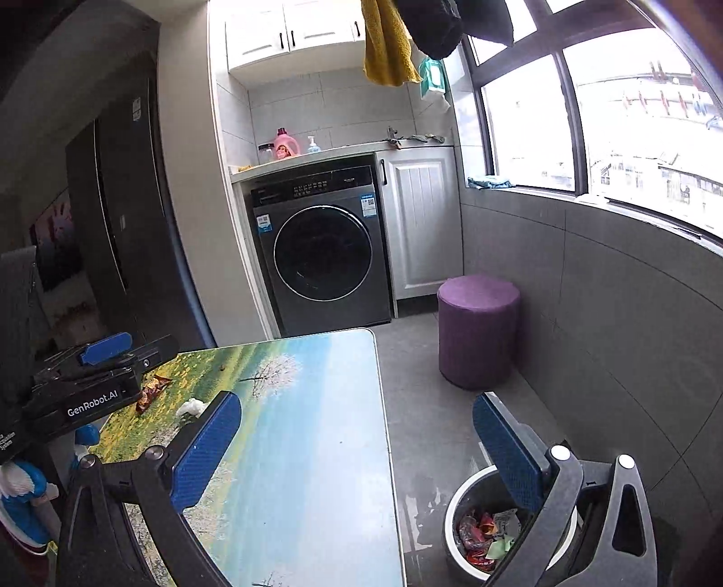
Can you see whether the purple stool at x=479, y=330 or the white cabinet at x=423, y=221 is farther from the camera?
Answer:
The more distant is the white cabinet.
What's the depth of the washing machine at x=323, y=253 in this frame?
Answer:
Roughly 51.6 inches from the viewpoint.
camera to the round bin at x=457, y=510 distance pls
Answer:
It's about 14.9 inches away.
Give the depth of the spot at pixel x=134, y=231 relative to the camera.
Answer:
Roughly 44.9 inches from the viewpoint.
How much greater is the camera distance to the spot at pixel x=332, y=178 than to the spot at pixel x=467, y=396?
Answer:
Something like 9.4 inches.
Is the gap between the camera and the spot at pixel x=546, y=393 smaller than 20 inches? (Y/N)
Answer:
N
